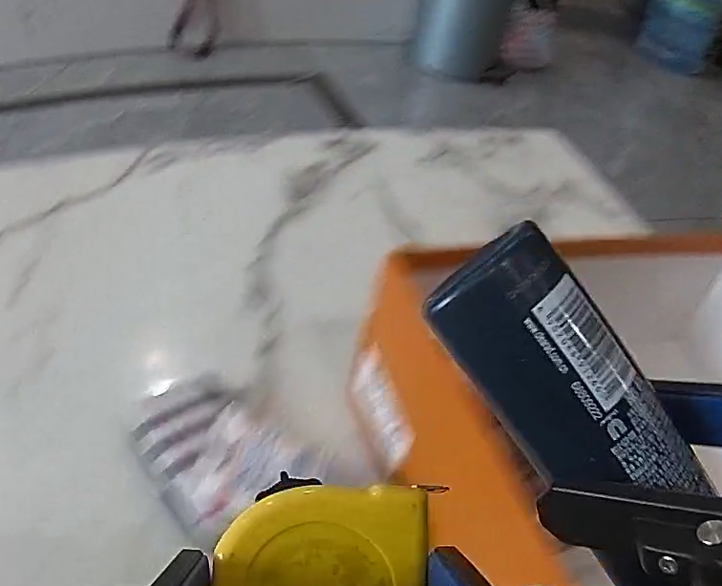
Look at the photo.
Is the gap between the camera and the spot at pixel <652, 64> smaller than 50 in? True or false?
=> false
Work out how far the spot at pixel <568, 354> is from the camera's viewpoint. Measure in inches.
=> ~7 in
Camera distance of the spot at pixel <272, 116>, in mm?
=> ~1495 mm
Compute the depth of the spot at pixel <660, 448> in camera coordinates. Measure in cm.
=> ~17 cm
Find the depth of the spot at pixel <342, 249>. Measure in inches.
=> ~22 in
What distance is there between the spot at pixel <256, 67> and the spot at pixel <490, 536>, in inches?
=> ~61 in
